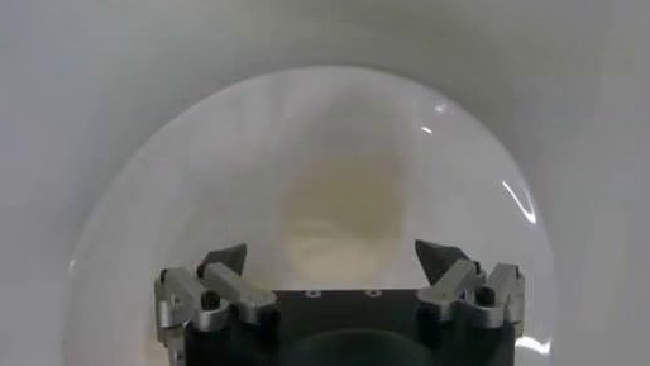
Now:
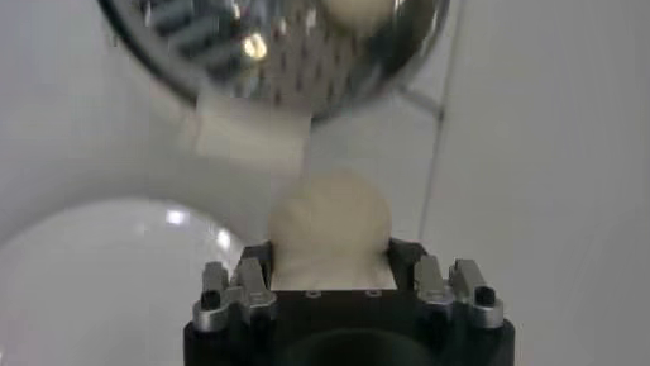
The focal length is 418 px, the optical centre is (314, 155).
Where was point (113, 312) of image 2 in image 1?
[303, 256]
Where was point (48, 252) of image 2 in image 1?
[193, 172]
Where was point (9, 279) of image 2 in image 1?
[147, 218]
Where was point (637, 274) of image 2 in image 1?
out of view
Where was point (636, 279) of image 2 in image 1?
out of view
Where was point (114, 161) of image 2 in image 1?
[261, 16]
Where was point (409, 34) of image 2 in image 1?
out of view
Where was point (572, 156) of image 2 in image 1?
out of view
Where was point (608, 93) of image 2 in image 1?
out of view
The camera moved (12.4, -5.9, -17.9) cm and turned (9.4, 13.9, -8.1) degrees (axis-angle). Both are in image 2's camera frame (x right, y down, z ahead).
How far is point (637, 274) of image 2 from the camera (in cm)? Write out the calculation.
In image 1: out of view, so can't triangulate
Depth ~ 36.5 cm
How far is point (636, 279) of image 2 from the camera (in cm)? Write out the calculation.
In image 1: out of view, so can't triangulate
Depth ~ 36.4 cm
